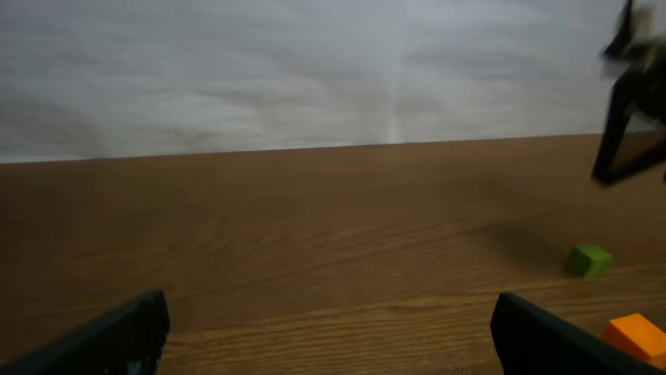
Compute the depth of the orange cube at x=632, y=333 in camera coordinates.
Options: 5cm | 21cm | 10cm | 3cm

21cm

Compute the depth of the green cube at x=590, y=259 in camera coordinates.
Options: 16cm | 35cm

35cm

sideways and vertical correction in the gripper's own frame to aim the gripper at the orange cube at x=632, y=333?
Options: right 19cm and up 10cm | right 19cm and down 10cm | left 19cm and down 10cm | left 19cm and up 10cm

right 19cm and down 10cm

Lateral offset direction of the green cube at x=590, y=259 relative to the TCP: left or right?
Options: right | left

right

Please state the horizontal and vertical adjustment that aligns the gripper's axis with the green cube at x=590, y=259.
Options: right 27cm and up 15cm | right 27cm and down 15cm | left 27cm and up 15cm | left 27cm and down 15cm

right 27cm and down 15cm

